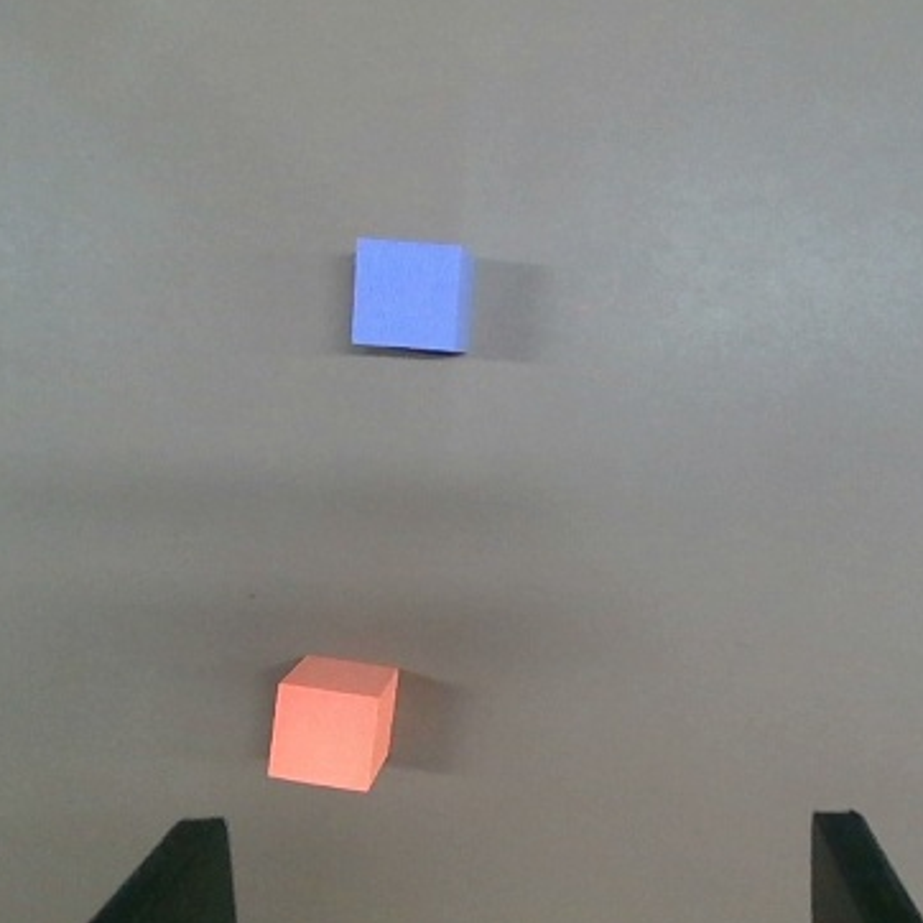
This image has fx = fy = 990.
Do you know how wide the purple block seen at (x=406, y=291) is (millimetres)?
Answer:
68 mm
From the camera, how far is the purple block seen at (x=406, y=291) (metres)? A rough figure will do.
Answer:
0.56 m
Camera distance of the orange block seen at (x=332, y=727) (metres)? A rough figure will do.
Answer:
0.59 m
